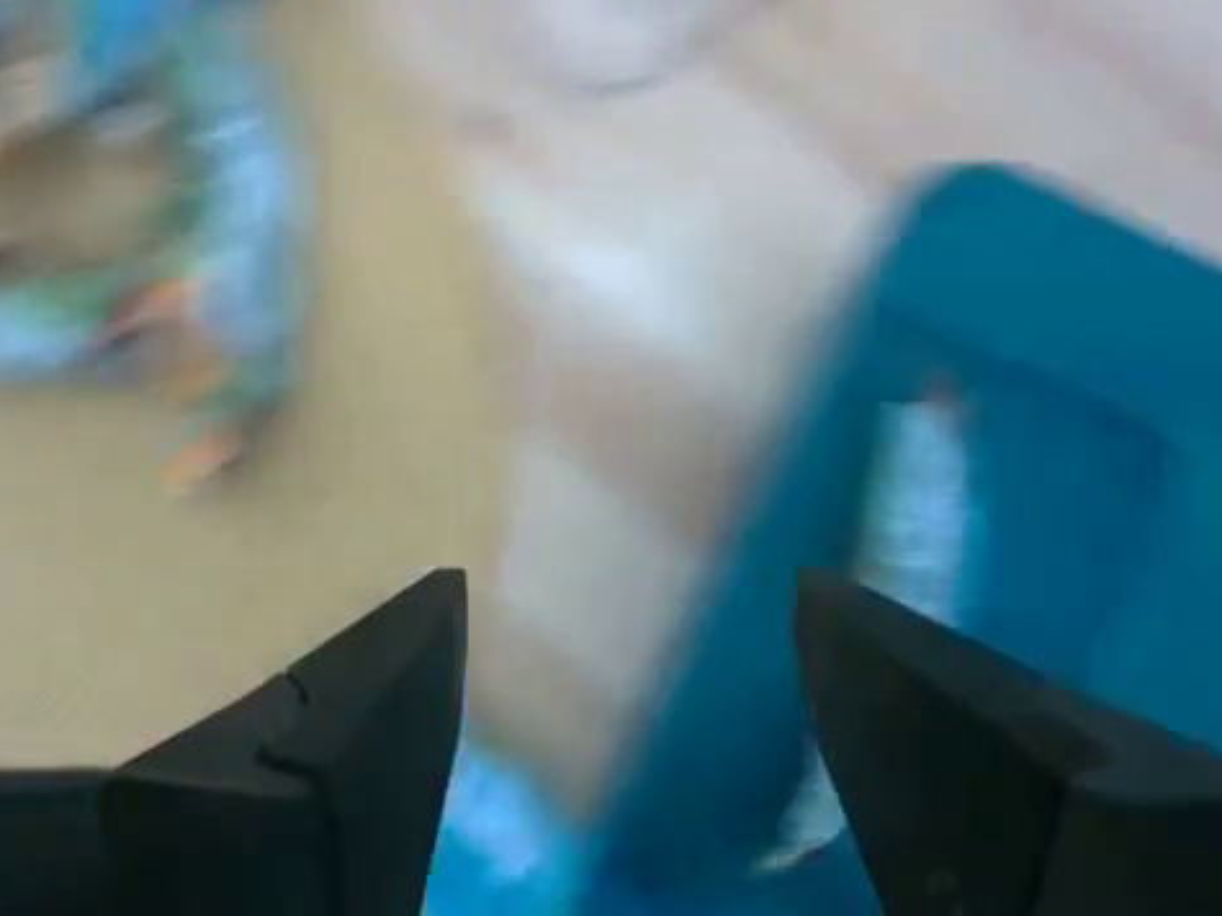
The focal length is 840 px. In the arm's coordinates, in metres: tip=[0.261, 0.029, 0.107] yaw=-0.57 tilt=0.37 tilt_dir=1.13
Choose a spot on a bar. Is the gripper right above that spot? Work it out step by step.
Bar: at (919, 479)
Going straight down, the gripper lands at: (616, 530)
Error right in the picture: about 0.080 m
Error up in the picture: about 0.014 m
Picture right, in the arm's axes = (cos(yaw), sin(yaw)) = (cos(-0.57), sin(-0.57)) = (0.842, -0.540)
Picture up, in the arm's axes = (-sin(yaw), cos(yaw)) = (0.540, 0.842)
Move = error right * picture right + error up * picture up = 0.080 * (0.842, -0.540) + 0.014 * (0.540, 0.842) = (0.075, -0.031) m
New position = tip + move = (0.261, 0.029) + (0.075, -0.031) = (0.336, -0.002) m
Length of the move = sqrt(0.075^2 + (-0.031)^2) = 0.081 m
Lined up (within 0.02 m)? 0.081 >= 0.02, so no
